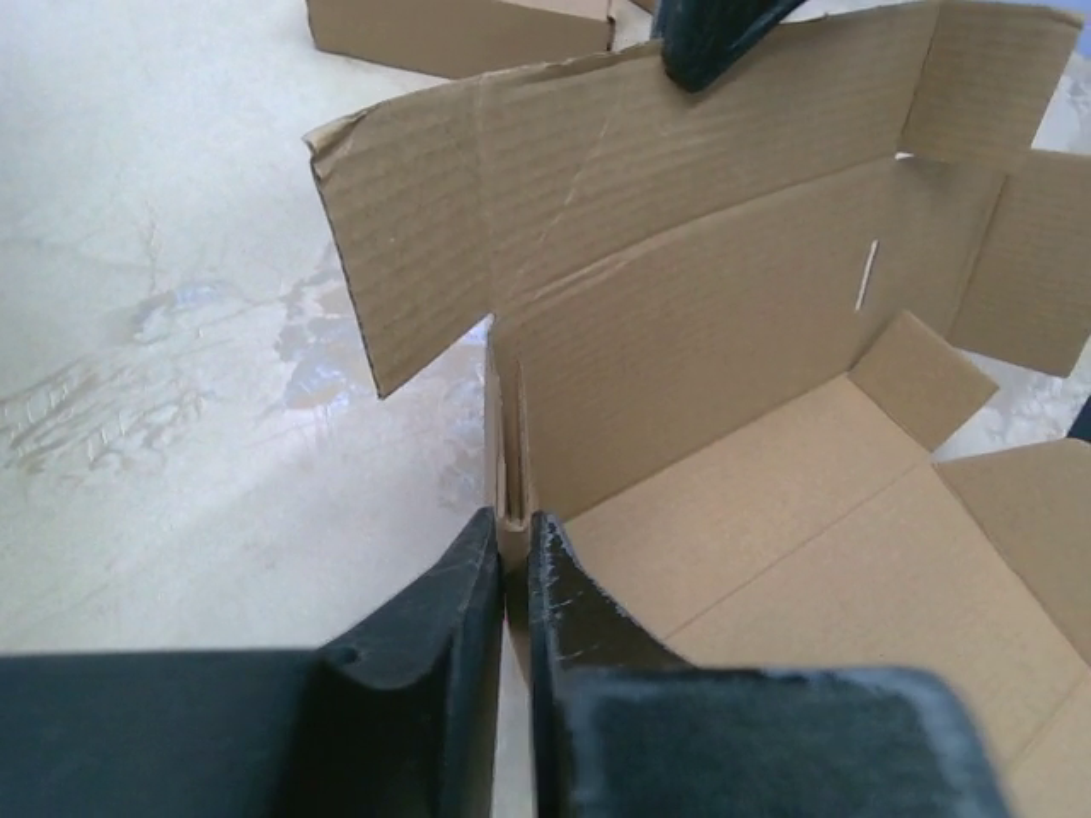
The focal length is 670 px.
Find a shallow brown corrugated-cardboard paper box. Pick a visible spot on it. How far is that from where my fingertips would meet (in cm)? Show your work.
Where the fingertips would meet: pixel (519, 524), depth ≈ 14.8 cm
Shallow brown corrugated-cardboard paper box: pixel (445, 38), depth ≈ 38.9 cm
Ahead = object depth − fingertip depth = 38.9 − 14.8 = 24.1 cm
Right of the fingertips ≈ -5.7 cm
Down from the fingertips ≈ -24.7 cm
Total distance = √(ahead² + right² + down²) = √(24.1² + (-5.7)² + (-24.7)²) = 35.0 cm
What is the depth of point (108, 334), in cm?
29.4
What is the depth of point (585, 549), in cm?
23.9
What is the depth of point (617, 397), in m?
0.209
